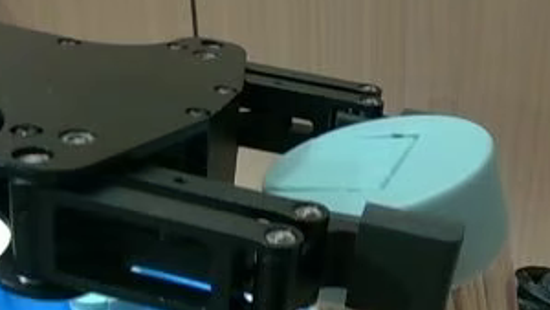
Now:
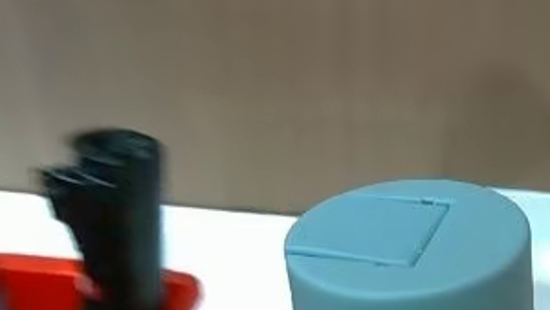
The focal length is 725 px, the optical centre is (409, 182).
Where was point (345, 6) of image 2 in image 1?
out of view
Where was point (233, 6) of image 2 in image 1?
out of view
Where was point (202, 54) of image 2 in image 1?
out of view
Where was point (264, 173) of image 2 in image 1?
out of view
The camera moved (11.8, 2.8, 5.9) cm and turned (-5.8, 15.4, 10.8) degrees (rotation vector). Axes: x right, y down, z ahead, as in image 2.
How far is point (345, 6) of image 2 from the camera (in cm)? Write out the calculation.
Same point in image 1: out of view, so can't triangulate
Depth ≈ 48.9 cm
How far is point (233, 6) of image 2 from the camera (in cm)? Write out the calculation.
Same point in image 1: out of view, so can't triangulate
Depth ≈ 49.7 cm
